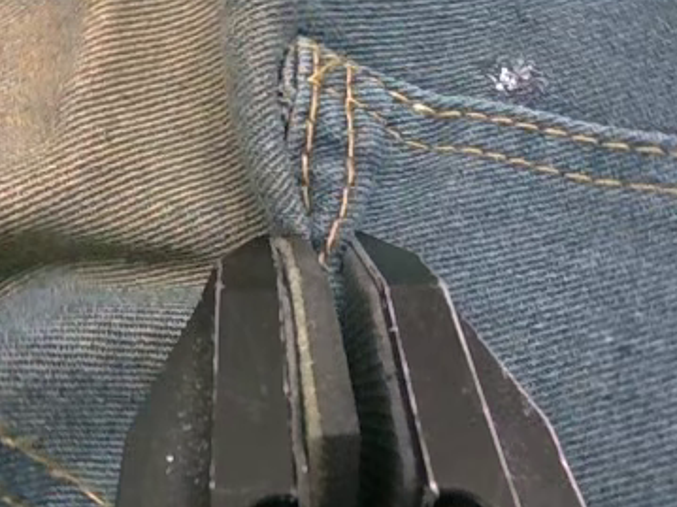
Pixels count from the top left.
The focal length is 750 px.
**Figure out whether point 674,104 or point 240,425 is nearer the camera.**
Point 240,425

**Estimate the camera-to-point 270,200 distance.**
9.7 centimetres

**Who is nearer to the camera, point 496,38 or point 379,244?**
Point 379,244

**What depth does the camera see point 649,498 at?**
8.5 centimetres

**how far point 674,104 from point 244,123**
5.9 centimetres

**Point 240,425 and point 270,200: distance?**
4.0 centimetres

